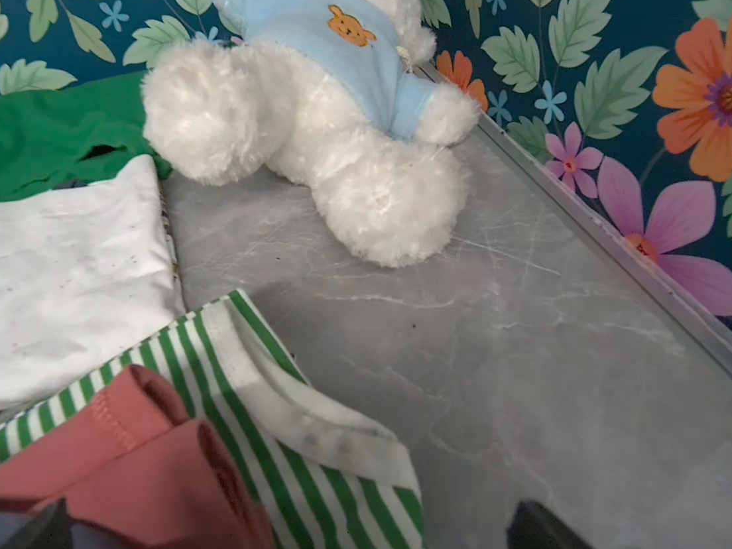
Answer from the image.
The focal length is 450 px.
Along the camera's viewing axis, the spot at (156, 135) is 204 millimetres out.
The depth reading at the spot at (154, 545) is 115 millimetres.
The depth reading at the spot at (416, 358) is 261 millimetres.
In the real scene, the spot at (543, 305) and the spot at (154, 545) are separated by 238 millimetres, point to point.
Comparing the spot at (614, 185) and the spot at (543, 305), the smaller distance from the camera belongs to the spot at (543, 305).
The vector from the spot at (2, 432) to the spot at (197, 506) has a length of 119 millimetres.
